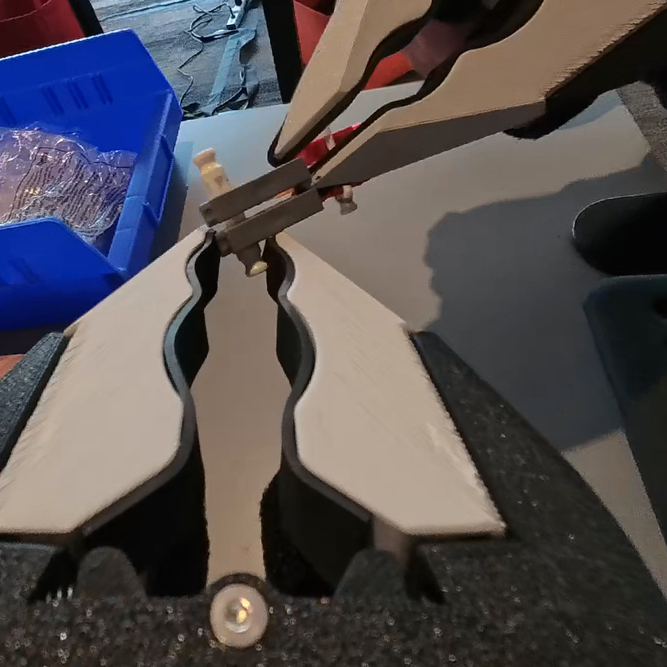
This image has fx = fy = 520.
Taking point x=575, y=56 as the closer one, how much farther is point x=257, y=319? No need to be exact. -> 18 cm farther.
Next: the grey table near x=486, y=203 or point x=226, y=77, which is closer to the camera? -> The grey table near x=486, y=203 is closer to the camera.
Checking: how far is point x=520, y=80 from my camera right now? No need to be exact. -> 13 cm.
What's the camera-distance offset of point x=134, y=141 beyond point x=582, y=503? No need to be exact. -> Point x=134, y=141 sits 34 cm further back.
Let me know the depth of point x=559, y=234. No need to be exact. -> Depth: 33 cm.
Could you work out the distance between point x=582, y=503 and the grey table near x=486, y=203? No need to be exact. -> Roughly 30 cm.
